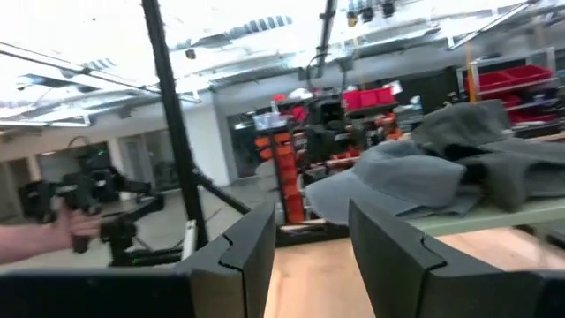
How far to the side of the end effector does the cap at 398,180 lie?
Right: 134 mm

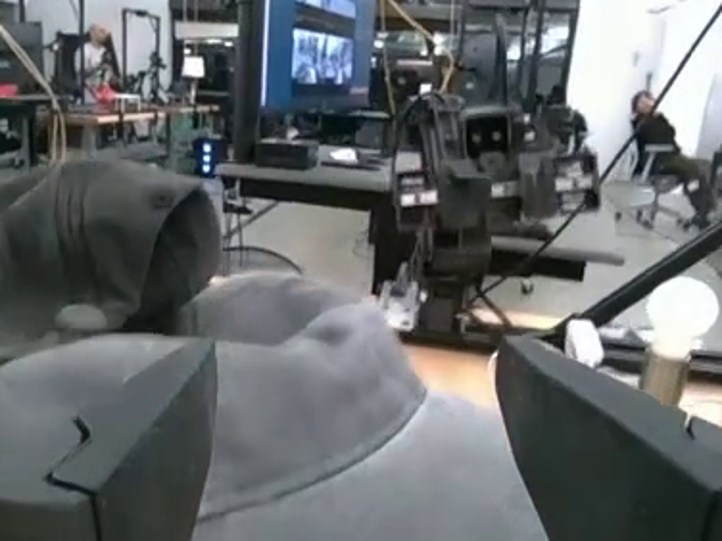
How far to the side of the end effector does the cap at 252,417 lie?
Left: 23 mm

